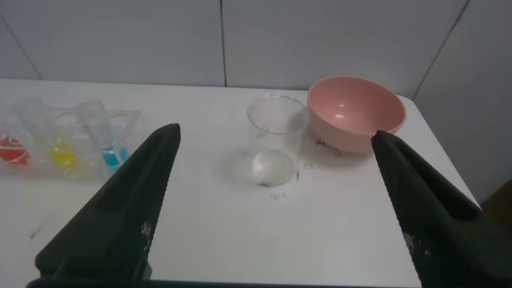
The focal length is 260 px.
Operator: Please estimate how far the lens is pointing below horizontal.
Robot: 45 deg.
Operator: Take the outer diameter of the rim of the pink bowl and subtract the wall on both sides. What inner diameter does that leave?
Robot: 14.2 centimeters.
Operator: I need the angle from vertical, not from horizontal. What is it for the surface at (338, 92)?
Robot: 28 deg.
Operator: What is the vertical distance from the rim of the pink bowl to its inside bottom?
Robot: 5.9 centimeters.
